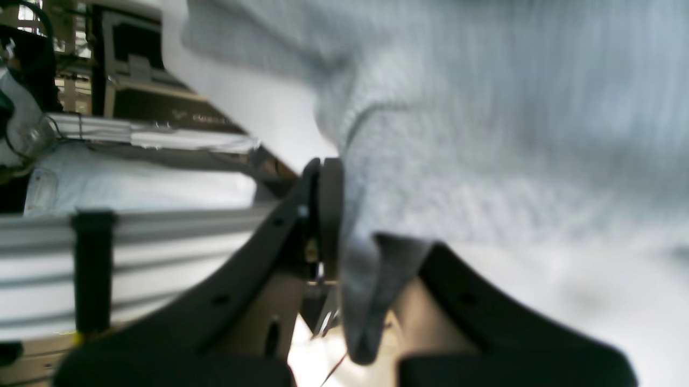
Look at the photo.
Prompt: Give me the depth of the surface at (137, 104). Measure in centimetres.
Response: Around 120.3 cm

Prompt: Identify the one closer to the camera: the surface at (206, 153) or the surface at (48, 185).
Response: The surface at (48, 185)

Prompt: Give me the range from the camera to the surface at (60, 217). Measure in centimetres.
Response: Around 20.8 cm

